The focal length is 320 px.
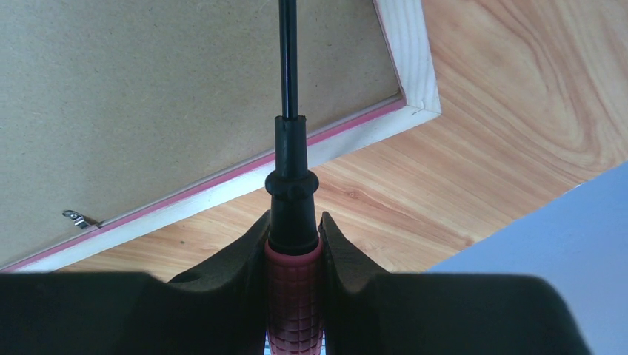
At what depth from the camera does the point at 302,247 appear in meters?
0.098

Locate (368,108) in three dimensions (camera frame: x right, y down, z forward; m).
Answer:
(0.028, -0.034, 0.159)

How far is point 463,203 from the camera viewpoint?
236 mm

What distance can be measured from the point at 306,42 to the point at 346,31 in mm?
18

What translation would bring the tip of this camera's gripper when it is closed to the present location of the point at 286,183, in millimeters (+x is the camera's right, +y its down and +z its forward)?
(-2, -17, -54)

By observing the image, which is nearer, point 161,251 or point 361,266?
point 361,266

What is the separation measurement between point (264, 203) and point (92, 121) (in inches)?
4.18

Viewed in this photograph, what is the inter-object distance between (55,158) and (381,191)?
7.26 inches

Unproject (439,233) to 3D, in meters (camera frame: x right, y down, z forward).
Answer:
(0.107, 0.048, 0.264)

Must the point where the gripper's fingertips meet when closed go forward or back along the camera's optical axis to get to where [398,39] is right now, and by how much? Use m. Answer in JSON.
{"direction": "back", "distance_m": 0.019}

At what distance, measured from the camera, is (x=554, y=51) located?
0.149 metres

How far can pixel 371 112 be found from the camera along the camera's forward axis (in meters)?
0.155

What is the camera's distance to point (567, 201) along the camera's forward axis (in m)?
0.246

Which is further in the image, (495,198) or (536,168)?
(495,198)

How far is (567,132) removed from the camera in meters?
0.190

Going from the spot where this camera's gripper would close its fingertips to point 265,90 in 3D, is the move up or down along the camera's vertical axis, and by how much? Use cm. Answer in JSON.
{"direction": "up", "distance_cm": 5.8}

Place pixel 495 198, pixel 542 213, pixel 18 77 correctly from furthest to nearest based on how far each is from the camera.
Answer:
1. pixel 542 213
2. pixel 495 198
3. pixel 18 77

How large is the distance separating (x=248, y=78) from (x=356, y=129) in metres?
0.055

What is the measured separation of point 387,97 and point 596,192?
20.6cm

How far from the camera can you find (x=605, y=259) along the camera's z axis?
25.1 centimetres

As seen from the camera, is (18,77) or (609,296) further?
(609,296)

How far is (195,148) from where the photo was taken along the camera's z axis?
0.160 m

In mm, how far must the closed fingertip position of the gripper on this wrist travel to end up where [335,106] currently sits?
57

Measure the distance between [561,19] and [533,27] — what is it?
0.46 inches

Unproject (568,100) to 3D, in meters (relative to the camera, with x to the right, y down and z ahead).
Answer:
(0.140, -0.041, 0.171)

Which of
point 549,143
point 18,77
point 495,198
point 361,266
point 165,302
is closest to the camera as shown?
point 165,302

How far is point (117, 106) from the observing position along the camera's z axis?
0.138 meters
